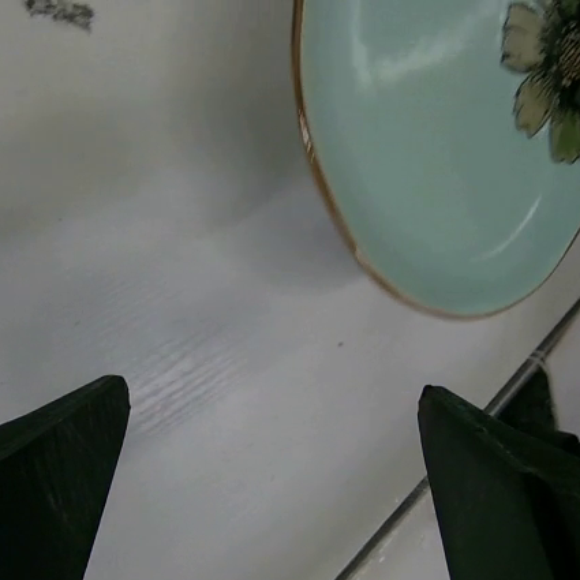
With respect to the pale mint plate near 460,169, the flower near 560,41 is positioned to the right in the frame.
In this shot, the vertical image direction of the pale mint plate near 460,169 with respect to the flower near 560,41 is down.
